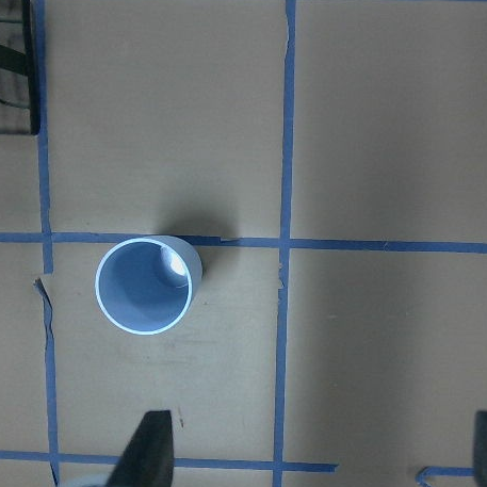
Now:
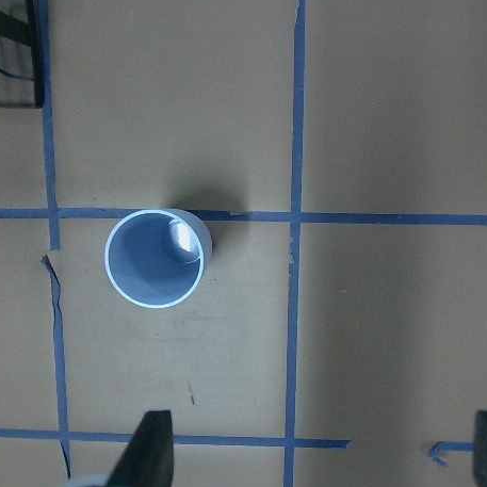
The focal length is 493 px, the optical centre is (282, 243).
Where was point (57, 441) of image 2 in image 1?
[47, 463]
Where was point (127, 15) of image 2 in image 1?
[122, 46]
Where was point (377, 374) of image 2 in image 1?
[365, 398]
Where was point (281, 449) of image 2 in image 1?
[270, 472]
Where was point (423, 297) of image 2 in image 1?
[410, 323]
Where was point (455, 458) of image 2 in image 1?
[442, 483]
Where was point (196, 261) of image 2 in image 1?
[185, 287]
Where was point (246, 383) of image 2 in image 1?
[235, 406]
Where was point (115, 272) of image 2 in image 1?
[106, 298]
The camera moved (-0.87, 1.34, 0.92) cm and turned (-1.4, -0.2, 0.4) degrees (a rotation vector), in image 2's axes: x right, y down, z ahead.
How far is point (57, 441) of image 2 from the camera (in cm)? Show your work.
In image 1: (47, 463)
Lens distortion: small
Without the rotation = (47, 463) rotated by (1.4, 0.2, -0.4) degrees = (53, 450)
Parallax in y = 450 - 441 = 9 px, too small to triangulate
Depth by eye ~ 52.7 cm
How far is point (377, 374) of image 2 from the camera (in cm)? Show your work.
In image 1: (365, 398)
Lens distortion: small
Without the rotation = (365, 398) rotated by (1.4, 0.2, -0.4) degrees = (367, 384)
Parallax in x = 367 - 377 = -10 px
Pixels from centre = 367 - 282 = 85 px
Depth = (focal length * move right - pixels from centre * move ahead) / parallax = (493 * (-0.87) - 85 * 0.92) / (-10) = (-428.91 - 78.2) / (-10) = -507.11 / (-10) = 50.7 cm
